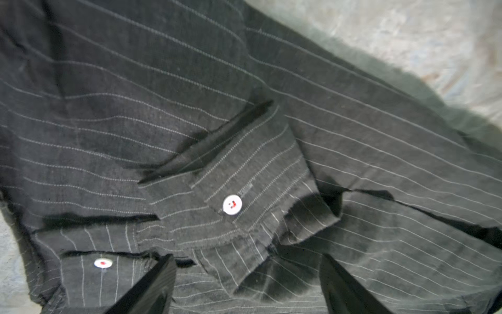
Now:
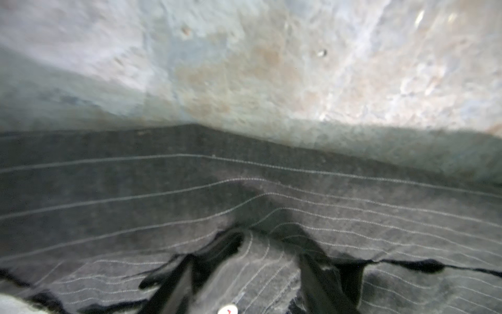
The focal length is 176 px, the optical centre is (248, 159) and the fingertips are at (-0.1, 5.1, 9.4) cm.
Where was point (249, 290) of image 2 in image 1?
[256, 184]
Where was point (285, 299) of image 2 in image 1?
[282, 205]
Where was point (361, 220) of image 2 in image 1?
[346, 136]
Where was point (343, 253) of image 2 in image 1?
[329, 176]
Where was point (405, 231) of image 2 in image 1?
[375, 149]
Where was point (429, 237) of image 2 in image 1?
[390, 157]
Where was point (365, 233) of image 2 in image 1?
[347, 152]
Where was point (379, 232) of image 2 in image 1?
[357, 150]
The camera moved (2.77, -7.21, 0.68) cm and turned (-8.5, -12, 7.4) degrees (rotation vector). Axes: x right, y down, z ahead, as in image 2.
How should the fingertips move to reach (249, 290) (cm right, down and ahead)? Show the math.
In image 1: (256, 184)
Lens distortion: small
With the camera's turn undone = (256, 184) rotated by (8.5, 12, -7.4) degrees = (295, 154)
Parallax in y = 154 - 290 = -136 px
Pixels from centre = 154 - 159 = -5 px
Depth = (focal length * move down - pixels from centre * move ahead) / parallax = (176 * (-7.21) - (-5) * 0.68) / (-136) = (-1268.96 - (-3.4)) / (-136) = -1265.56 / (-136) = 9.3 cm
Right of the camera ≈ 0.1 cm
Down from the camera ≈ 6.5 cm
From the fingertips = (right, down, depth) - fingertips = (0.1, 6.5, 9.3) - (-0.1, 5.1, 9.4) = (0.2, 1.4, -0.1) cm
Would the fingertips close on that exact spot? maybe
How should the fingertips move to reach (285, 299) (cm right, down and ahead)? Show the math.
In image 1: (282, 205)
Lens distortion: small
With the camera's turn undone = (282, 205) rotated by (8.5, 12, -7.4) degrees = (325, 173)
Parallax in y = 173 - 299 = -126 px
Pixels from centre = 173 - 159 = 14 px
Depth = (focal length * move down - pixels from centre * move ahead) / parallax = (176 * (-7.21) - 14 * 0.68) / (-126) = (-1268.96 - 9.52) / (-126) = -1278.48 / (-126) = 10.1 cm
Right of the camera ≈ 2.2 cm
Down from the camera ≈ 7.5 cm
From the fingertips = (right, down, depth) - fingertips = (2.2, 7.5, 10.1) - (-0.1, 5.1, 9.4) = (2.3, 2.4, 0.7) cm
Would the fingertips close on that exact spot? no
